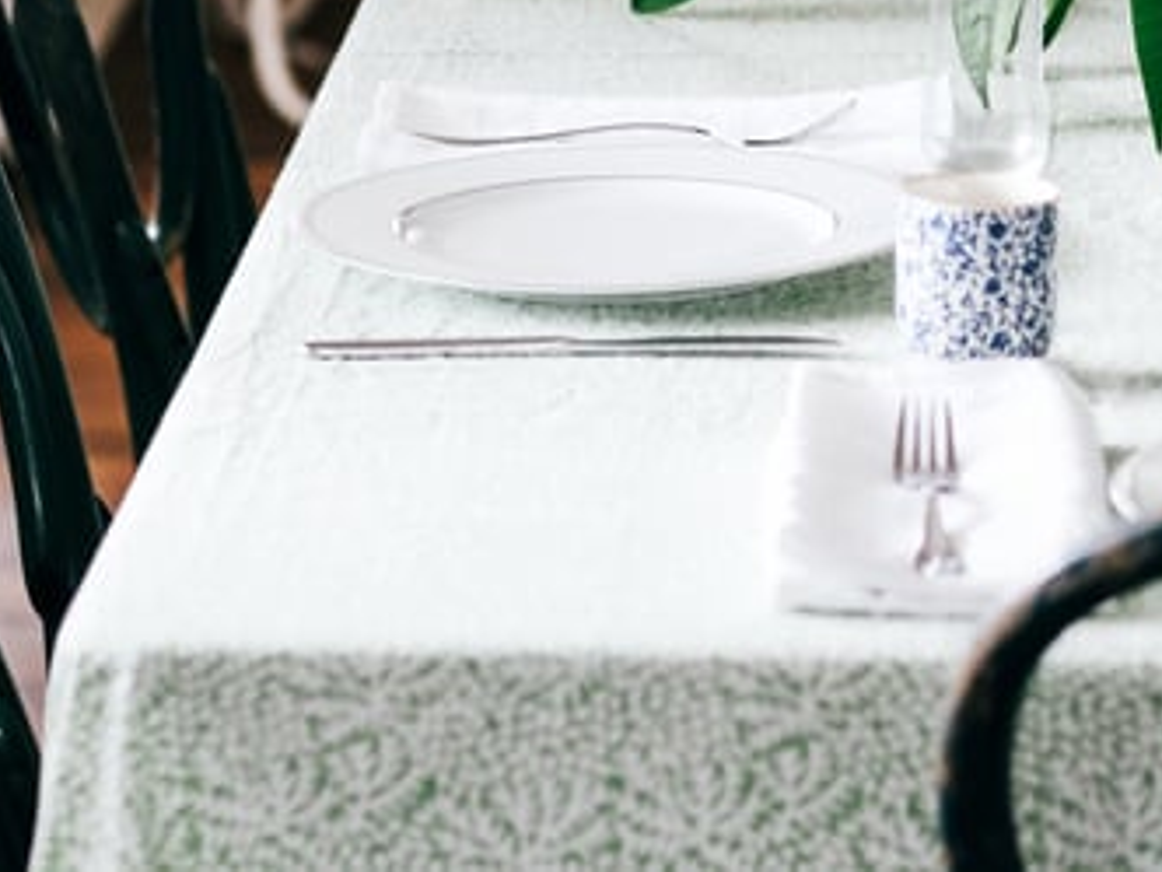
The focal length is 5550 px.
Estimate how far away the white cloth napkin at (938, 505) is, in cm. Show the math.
Opposite edges: (770, 497), (1109, 497)
Real span across the line of sight ≈ 11.9 cm
Apparent span = 1109 - 770 = 339 px
Depth = focal length · real span / apparent span = 5550 · 11.9 / 339 = 194.8 cm
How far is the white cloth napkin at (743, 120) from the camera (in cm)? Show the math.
Opposite edges: (398, 127), (923, 127)
Real span across the line of sight ≈ 23.0 cm
Apparent span = 923 - 398 = 525 px
Depth = focal length · real span / apparent span = 5550 · 23.0 / 525 = 243.1 cm
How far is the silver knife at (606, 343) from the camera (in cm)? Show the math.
Opposite edges: (307, 350), (846, 343)
Real span across the line of sight ≈ 20.7 cm
Apparent span = √((846 - 307)² + (350 - 343)²) = 539 px
Depth = focal length · real span / apparent span = 5550 · 20.7 / 539 = 213.1 cm
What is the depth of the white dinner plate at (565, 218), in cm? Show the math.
Opposite edges: (307, 233), (898, 200)
Real span across the line of sight ≈ 24.3 cm
Apparent span = √((898 - 307)² + (233 - 200)²) = 592 px
Depth = focal length · real span / apparent span = 5550 · 24.3 / 592 = 227.8 cm
